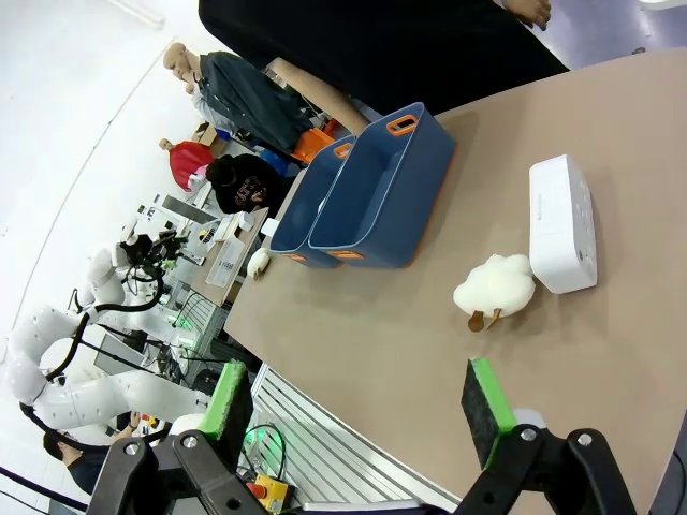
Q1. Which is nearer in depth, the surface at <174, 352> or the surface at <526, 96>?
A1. The surface at <526, 96>.

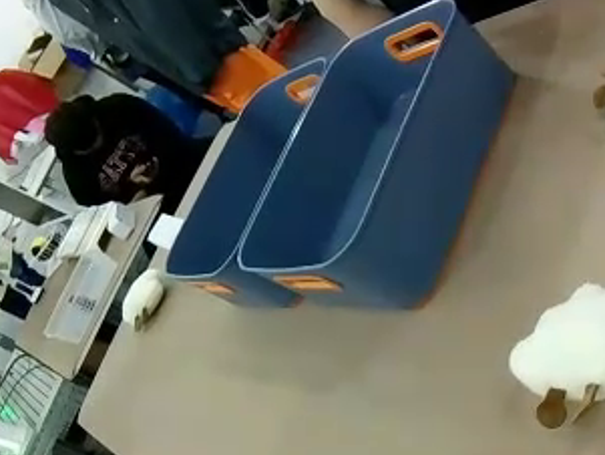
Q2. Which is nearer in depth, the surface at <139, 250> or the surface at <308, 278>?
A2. The surface at <308, 278>.

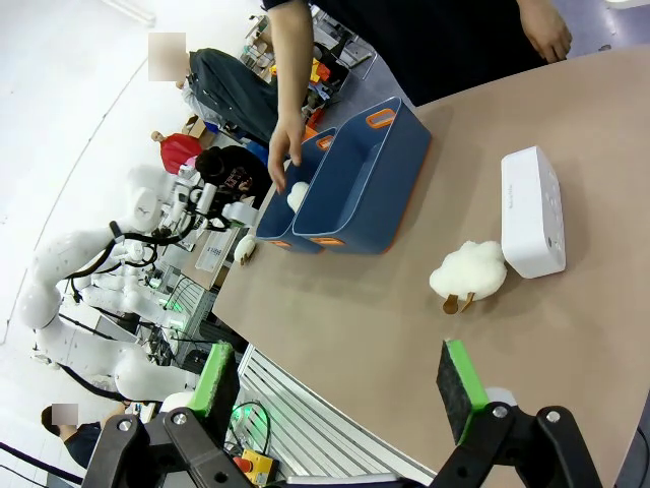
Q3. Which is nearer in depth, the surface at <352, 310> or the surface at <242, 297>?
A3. The surface at <352, 310>.

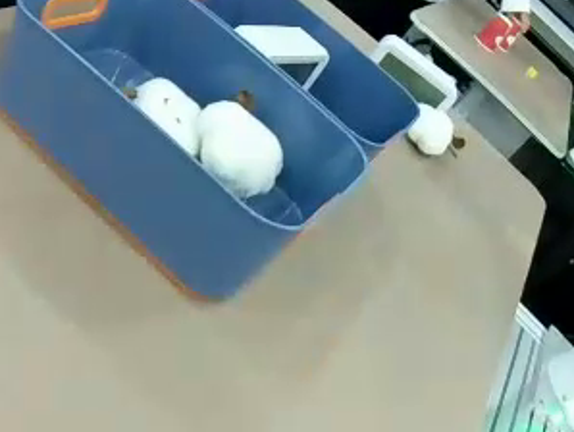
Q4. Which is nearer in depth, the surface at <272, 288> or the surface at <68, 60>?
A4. The surface at <68, 60>.

